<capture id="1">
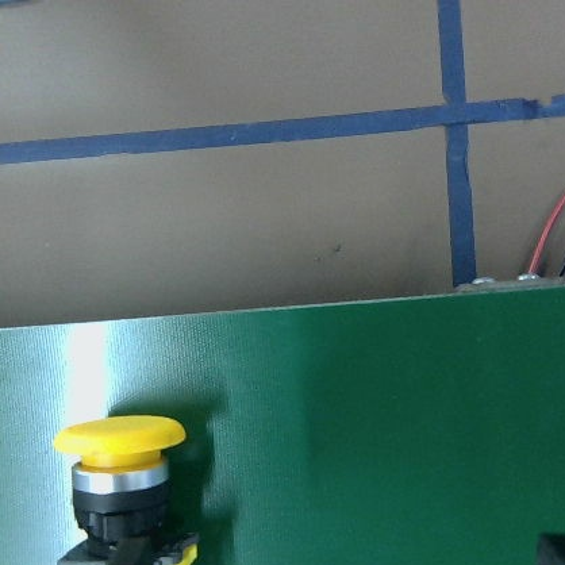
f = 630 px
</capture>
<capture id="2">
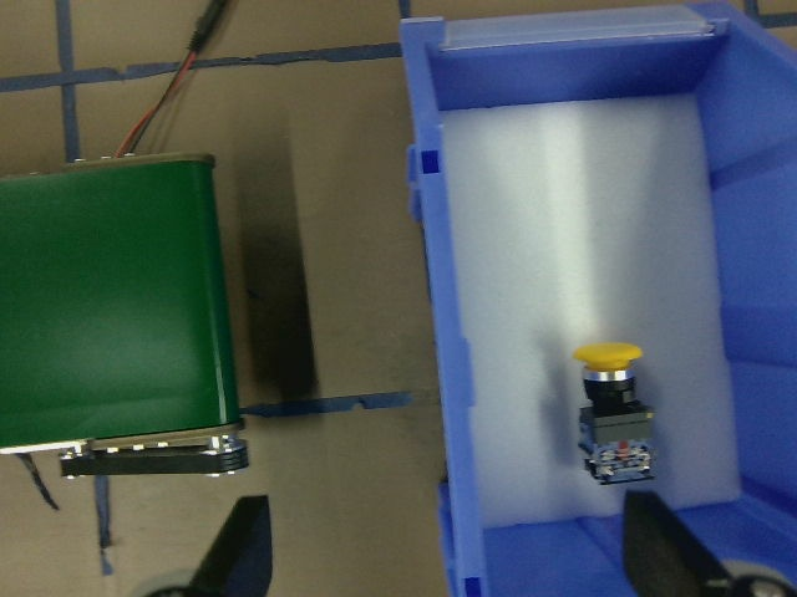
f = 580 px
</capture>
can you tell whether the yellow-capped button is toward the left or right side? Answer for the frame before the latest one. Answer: Left.
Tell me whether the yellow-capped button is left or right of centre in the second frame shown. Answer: Right.
